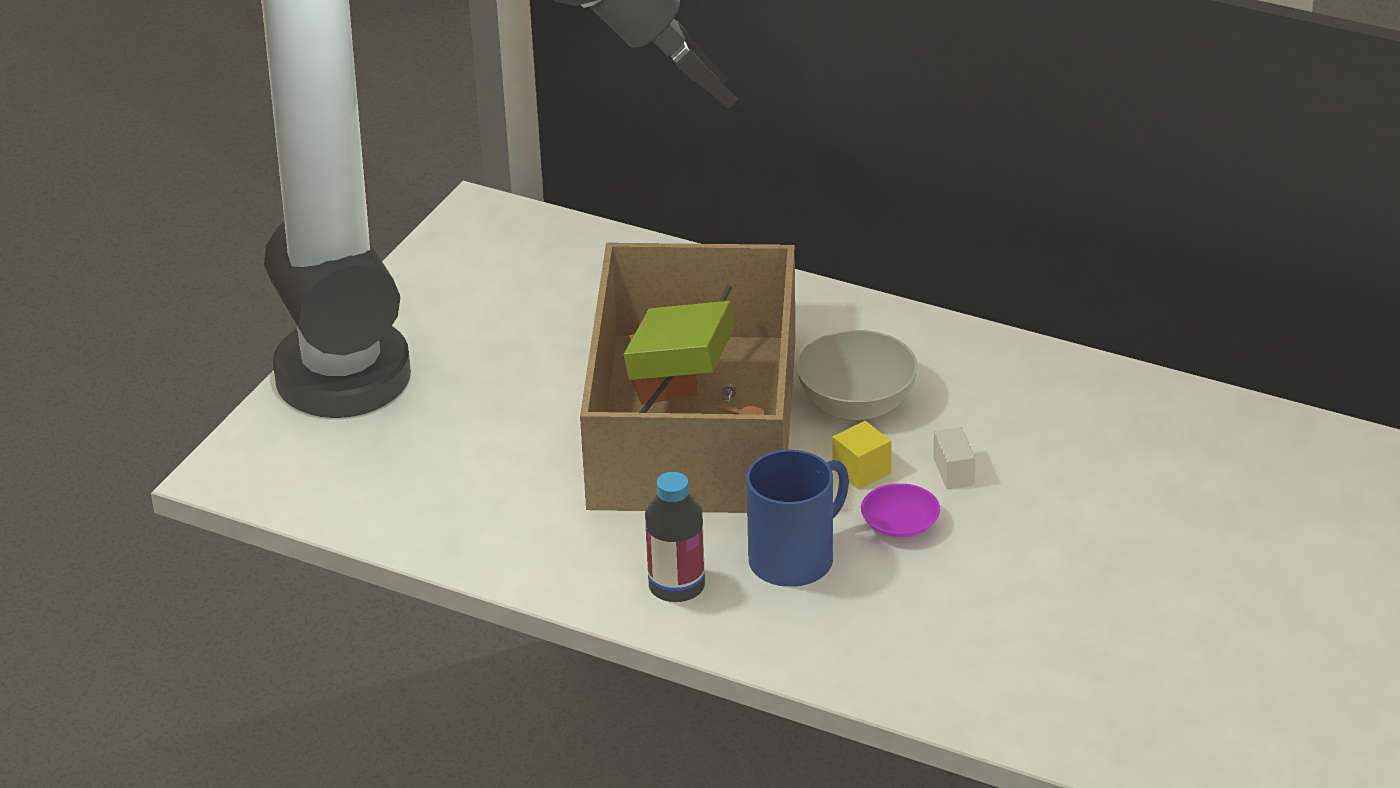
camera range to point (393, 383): 3.3 m.
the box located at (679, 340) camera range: 3.2 m.
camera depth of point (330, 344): 3.3 m.
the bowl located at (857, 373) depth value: 3.3 m.
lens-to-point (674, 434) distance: 3.1 m.
